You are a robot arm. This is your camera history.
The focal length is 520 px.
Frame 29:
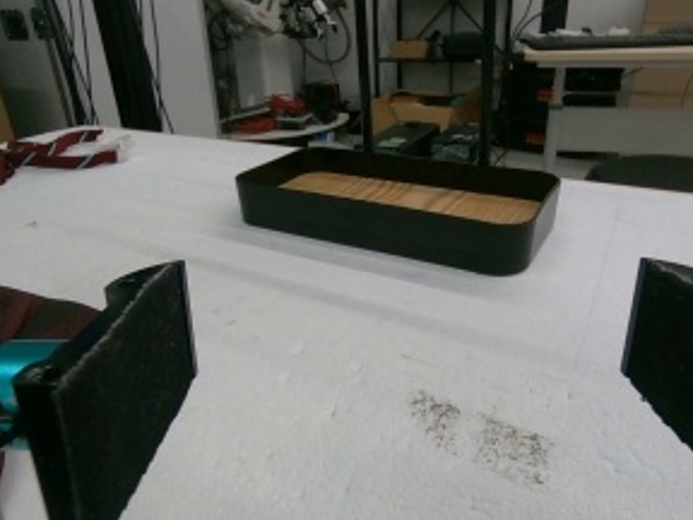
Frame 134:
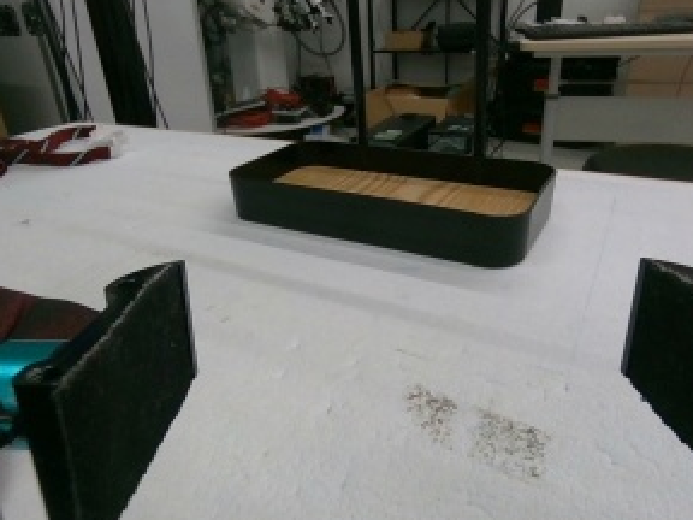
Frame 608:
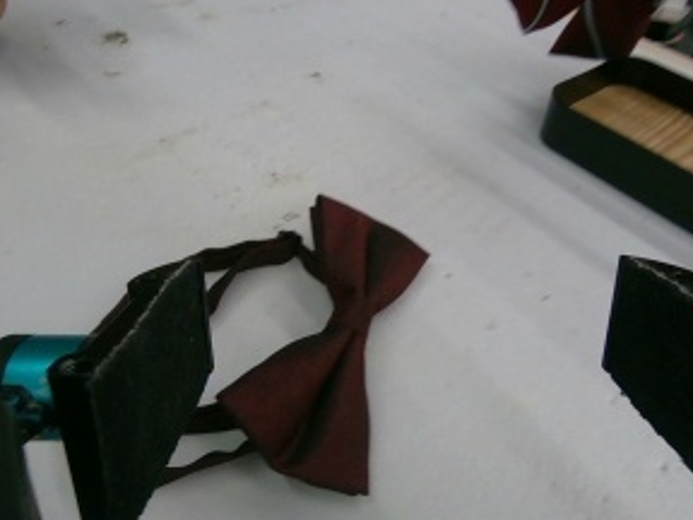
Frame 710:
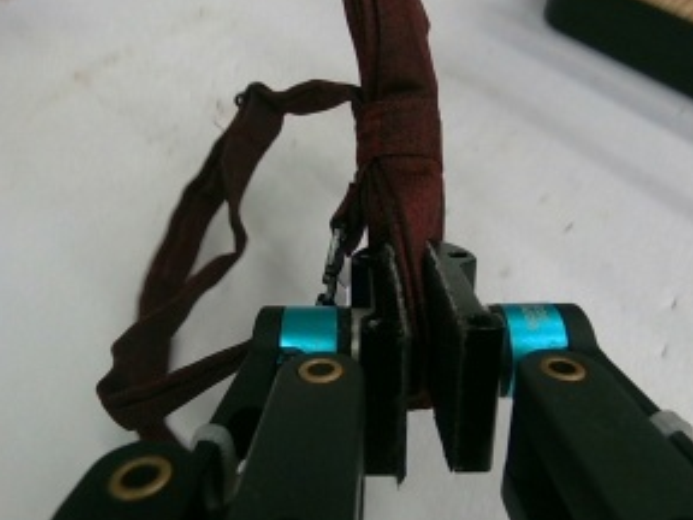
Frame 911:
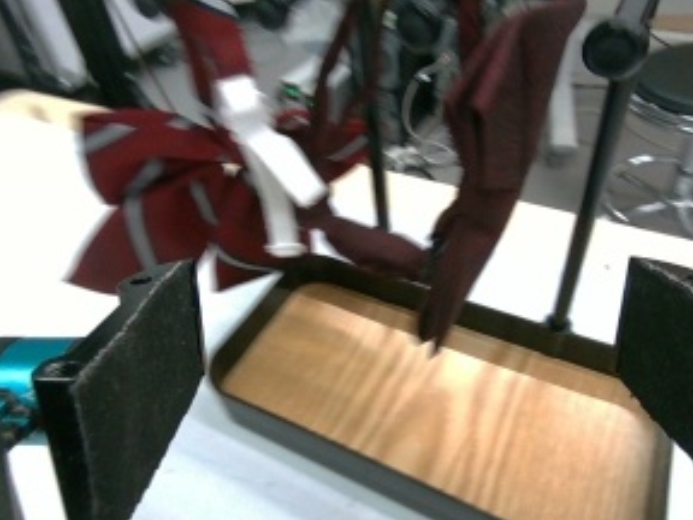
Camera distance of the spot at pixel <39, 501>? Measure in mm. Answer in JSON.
{"estimate_mm": 238}

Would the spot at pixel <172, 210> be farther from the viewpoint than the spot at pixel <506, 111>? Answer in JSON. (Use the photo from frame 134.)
{"estimate": false}

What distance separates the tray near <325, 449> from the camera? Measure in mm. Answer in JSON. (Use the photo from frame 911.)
{"estimate_mm": 220}

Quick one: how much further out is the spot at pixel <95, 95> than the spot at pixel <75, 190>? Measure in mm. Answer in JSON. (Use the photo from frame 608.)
{"estimate_mm": 63}

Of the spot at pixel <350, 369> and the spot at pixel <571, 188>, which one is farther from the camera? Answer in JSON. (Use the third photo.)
{"estimate": "spot at pixel <571, 188>"}

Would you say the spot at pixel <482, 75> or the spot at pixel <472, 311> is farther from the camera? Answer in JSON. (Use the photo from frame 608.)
{"estimate": "spot at pixel <482, 75>"}

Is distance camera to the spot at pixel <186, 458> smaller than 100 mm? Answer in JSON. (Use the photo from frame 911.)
{"estimate": false}

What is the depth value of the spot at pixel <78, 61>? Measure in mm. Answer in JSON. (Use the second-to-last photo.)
{"estimate_mm": 250}

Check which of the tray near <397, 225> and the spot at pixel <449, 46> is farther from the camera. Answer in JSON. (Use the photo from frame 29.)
{"estimate": "spot at pixel <449, 46>"}

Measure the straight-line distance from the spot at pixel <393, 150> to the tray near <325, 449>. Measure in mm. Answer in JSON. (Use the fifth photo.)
{"estimate_mm": 1386}

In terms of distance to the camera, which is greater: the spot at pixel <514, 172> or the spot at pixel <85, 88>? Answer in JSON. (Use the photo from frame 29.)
{"estimate": "spot at pixel <85, 88>"}

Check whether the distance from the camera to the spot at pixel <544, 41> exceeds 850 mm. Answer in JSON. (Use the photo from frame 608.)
{"estimate": false}

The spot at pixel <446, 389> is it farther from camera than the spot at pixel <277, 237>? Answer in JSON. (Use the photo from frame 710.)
{"estimate": false}

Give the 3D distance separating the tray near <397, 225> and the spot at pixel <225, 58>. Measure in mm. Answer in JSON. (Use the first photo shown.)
{"estimate_mm": 2895}

